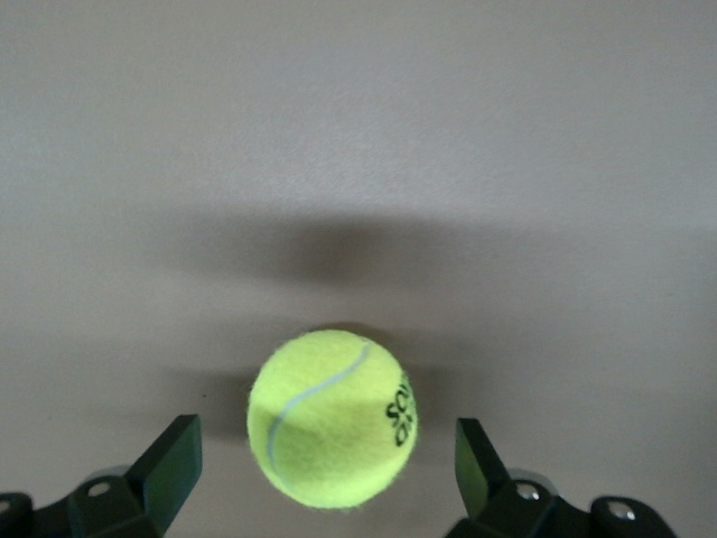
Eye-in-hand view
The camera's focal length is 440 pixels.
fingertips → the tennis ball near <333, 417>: 23mm
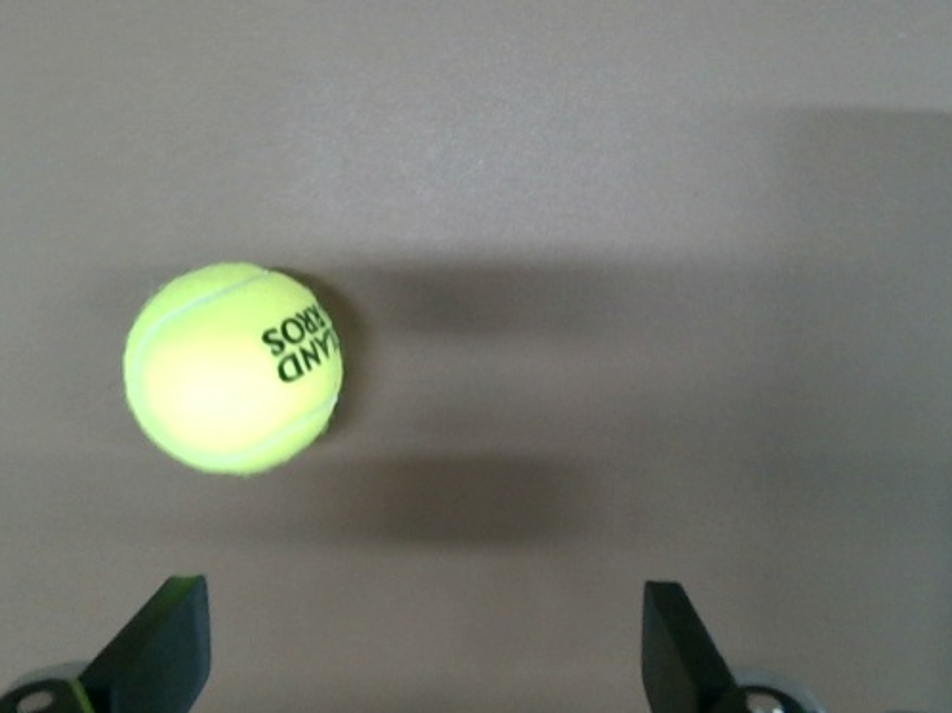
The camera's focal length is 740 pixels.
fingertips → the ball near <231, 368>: 84mm
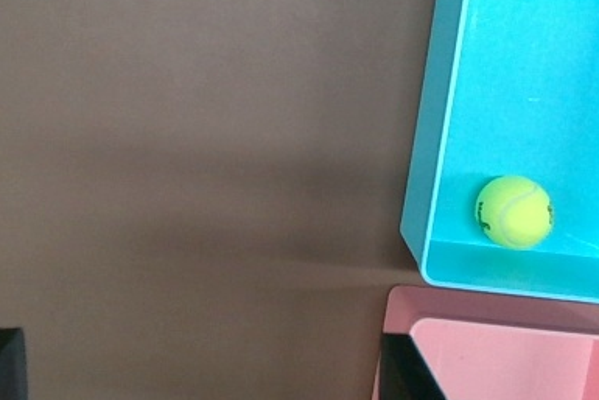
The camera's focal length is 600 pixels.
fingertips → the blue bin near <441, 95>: 404mm
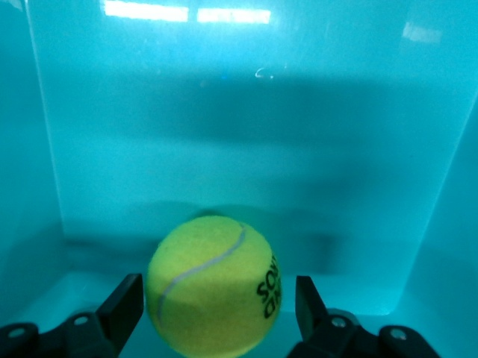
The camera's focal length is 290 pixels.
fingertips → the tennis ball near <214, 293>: 37mm
